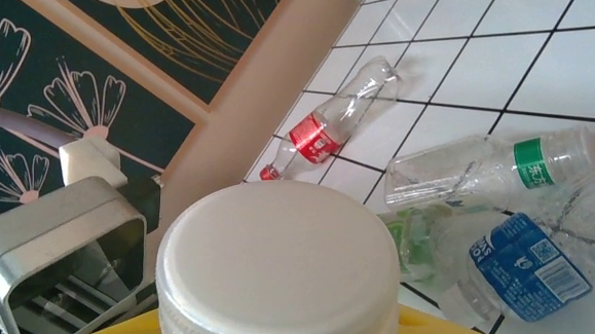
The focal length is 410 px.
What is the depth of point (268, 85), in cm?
81.0
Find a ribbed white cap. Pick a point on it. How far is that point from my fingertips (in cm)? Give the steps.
Where the fingertips would meet: pixel (280, 325), depth ≈ 9.3 cm
Ribbed white cap: pixel (276, 265), depth ≈ 6.0 cm
Forward = object depth - fingertip depth = 6.0 - 9.3 = -3.3 cm
Right of the fingertips ≈ -0.1 cm
Down from the fingertips ≈ -2.1 cm
Distance = √(forward² + right² + down²) = √((-3.3)² + (-0.1)² + (-2.1)²) = 3.9 cm
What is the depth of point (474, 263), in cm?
28.7
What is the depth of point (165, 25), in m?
0.71
